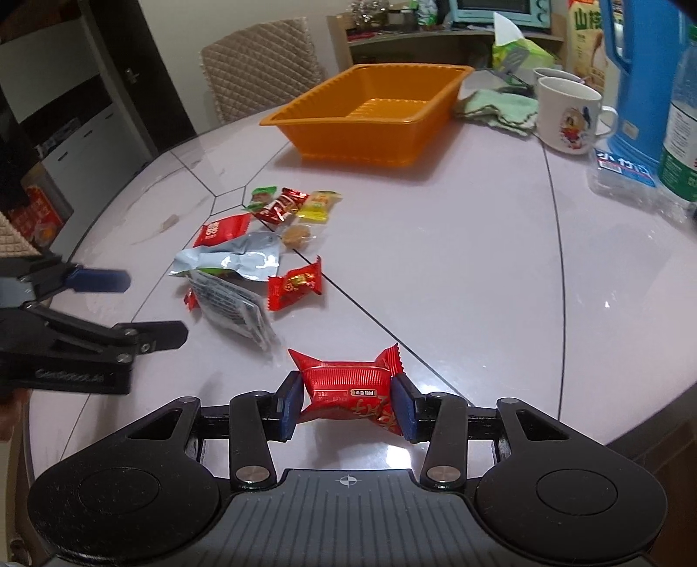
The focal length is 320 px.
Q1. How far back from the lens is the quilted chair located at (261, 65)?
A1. 95.0 centimeters

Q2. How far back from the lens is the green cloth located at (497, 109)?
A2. 34.5 centimeters

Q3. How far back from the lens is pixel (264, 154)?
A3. 44.3 centimeters

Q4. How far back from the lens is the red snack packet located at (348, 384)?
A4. 13.6 centimeters

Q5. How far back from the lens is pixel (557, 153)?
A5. 31.5 centimeters

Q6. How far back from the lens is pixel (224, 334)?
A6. 25.1 centimeters

